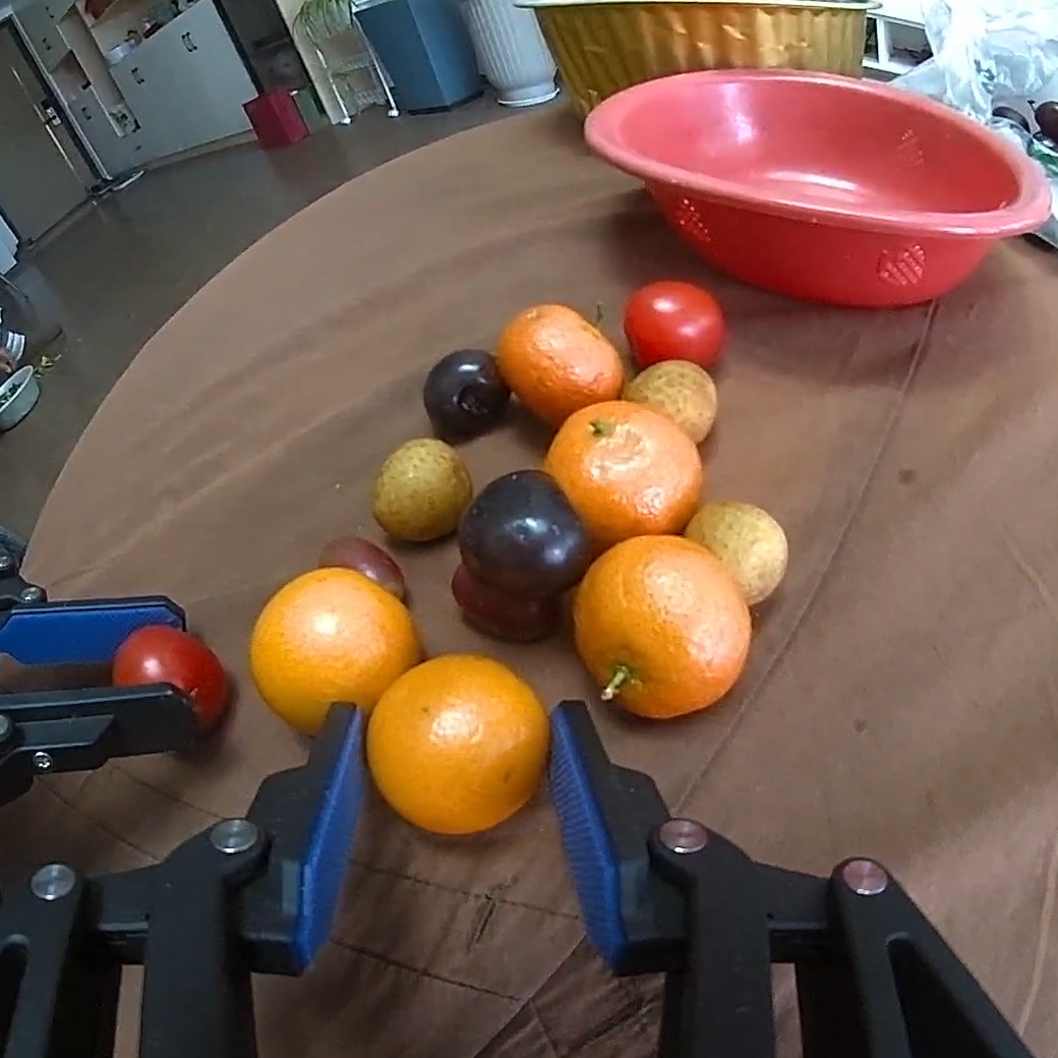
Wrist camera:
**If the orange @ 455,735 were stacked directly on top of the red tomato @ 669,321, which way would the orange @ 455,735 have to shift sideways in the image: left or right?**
right

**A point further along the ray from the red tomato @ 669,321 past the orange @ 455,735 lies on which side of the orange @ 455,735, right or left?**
left

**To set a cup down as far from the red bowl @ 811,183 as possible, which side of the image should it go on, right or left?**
left

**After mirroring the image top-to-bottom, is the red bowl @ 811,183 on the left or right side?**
right

